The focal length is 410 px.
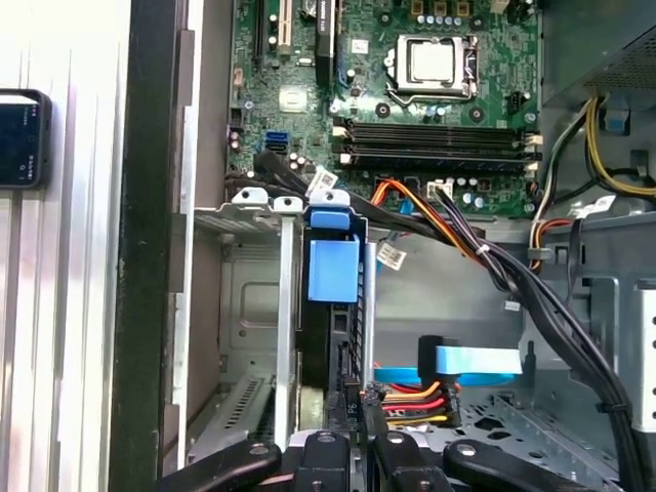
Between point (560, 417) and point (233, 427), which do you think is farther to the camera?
point (560, 417)

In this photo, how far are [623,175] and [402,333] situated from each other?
0.224 metres

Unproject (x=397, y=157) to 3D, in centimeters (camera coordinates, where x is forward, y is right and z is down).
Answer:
(28.6, 4.9, -6.6)

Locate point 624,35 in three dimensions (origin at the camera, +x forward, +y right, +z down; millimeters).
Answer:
(243, 179, -130)

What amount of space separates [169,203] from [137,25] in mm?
72

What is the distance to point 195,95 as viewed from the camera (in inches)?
6.48

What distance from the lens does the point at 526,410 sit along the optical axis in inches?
12.19

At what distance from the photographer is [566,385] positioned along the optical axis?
0.918 ft

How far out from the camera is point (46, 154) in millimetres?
319

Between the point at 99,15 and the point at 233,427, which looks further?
the point at 99,15

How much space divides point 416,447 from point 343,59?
293mm

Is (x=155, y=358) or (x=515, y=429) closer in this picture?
(x=155, y=358)

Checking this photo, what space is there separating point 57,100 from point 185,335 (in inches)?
10.96

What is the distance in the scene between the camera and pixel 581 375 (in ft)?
0.682

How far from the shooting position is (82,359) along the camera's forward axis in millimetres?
323

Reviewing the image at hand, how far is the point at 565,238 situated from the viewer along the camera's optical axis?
27.6 cm

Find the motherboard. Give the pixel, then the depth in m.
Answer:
(410, 92), 0.318 m

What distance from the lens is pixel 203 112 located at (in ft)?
0.830
